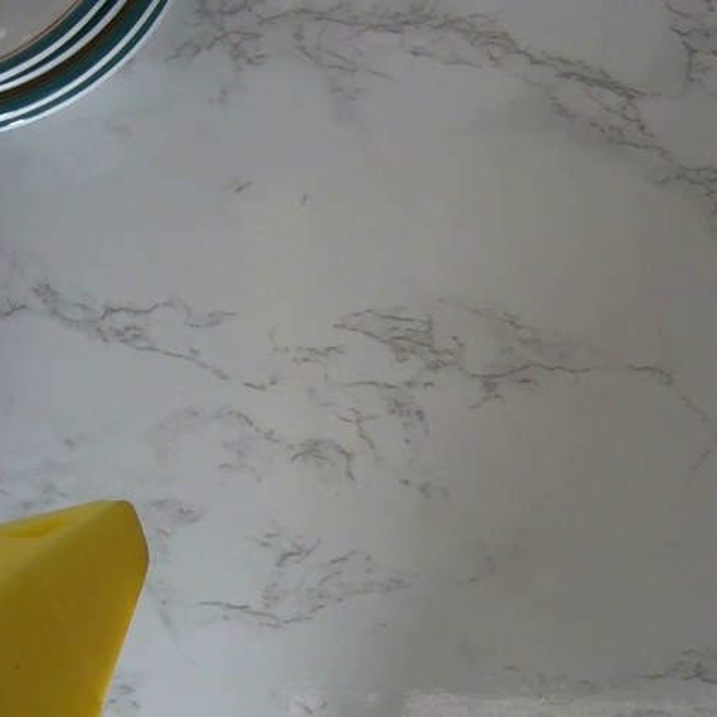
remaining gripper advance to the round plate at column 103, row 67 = 15.4 cm
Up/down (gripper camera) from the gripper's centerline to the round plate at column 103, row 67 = up
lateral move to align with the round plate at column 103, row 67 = left 11.8 cm
